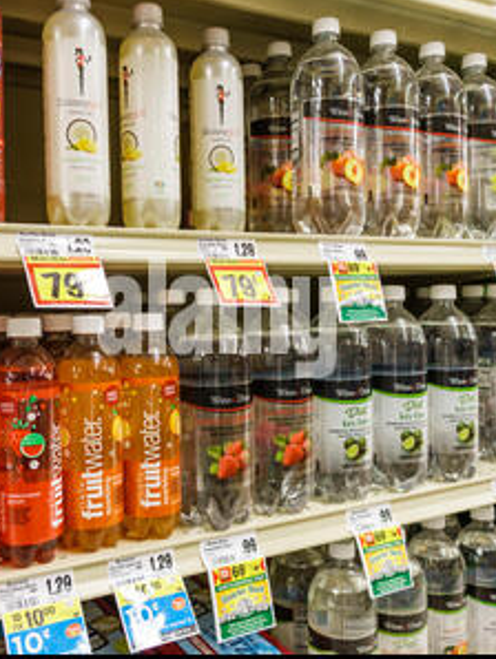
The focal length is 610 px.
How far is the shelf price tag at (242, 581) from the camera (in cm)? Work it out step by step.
Opposite edges: (228, 535), (247, 636)
True size ≈ 18.7 cm
Apparent size = sqrt((247 - 228)^2 + (636 - 535)^2) = 103 px
Distance = focal length * true size / apparent size = 610 * 18.7 / 103 = 110.7 cm
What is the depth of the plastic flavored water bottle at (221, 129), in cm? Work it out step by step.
Opposite edges: (218, 27), (218, 231)
True size ≈ 39.3 cm
Apparent size = 231 - 27 = 204 px
Distance = focal length * true size / apparent size = 610 * 39.3 / 204 = 117.5 cm
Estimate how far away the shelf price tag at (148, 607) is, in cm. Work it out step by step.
Opposite edges: (138, 555), (164, 645)
True size ≈ 15.7 cm
Apparent size = sqrt((164 - 138)^2 + (645 - 555)^2) = 94 px
Distance = focal length * true size / apparent size = 610 * 15.7 / 94 = 101.9 cm
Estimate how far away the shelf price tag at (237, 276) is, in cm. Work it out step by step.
Opposite edges: (199, 241), (275, 301)
True size ≈ 17.3 cm
Apparent size = sqrt((275 - 199)^2 + (301 - 241)^2) = 97 px
Distance = focal length * true size / apparent size = 610 * 17.3 / 97 = 108.8 cm
